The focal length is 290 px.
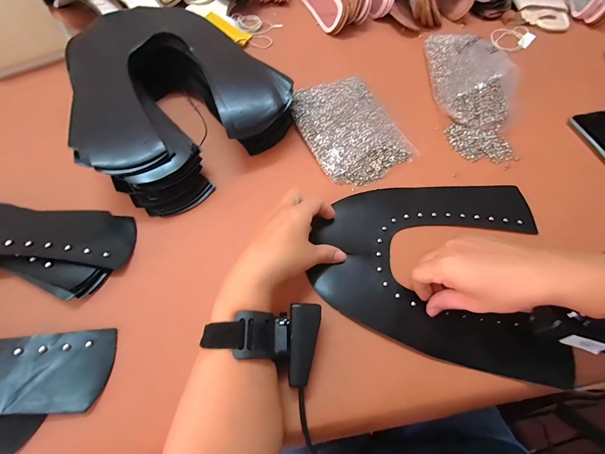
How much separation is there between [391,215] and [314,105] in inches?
7.62

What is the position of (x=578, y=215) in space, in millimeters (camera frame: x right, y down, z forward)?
(518, -22, 542)

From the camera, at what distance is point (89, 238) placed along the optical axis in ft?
1.061

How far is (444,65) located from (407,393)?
0.493m

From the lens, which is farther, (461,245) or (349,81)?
(349,81)

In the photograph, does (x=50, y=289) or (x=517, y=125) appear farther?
(x=517, y=125)

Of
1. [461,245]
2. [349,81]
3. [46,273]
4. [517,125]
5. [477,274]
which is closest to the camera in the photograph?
[477,274]

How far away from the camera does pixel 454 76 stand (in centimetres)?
47.5

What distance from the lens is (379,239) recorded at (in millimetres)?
347

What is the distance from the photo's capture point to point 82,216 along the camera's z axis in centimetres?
34.2

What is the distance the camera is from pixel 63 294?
0.293 metres

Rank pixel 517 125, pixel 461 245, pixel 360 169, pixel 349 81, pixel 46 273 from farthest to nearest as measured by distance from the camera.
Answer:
pixel 517 125, pixel 349 81, pixel 360 169, pixel 46 273, pixel 461 245

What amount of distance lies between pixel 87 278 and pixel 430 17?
69.8 cm

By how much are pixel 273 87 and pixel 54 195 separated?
1.037 feet

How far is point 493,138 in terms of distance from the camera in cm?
43.7

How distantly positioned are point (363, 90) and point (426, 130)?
0.118 m

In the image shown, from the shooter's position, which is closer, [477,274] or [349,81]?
[477,274]

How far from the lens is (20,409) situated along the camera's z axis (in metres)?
0.248

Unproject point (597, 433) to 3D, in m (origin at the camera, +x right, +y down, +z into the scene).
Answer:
(0.584, 0.409, 0.570)

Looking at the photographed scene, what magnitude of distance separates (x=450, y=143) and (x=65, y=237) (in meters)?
0.518

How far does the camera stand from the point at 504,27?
1.948 ft

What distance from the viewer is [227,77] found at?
363 mm

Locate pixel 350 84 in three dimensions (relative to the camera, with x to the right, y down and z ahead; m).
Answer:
(0.073, -0.217, 0.438)
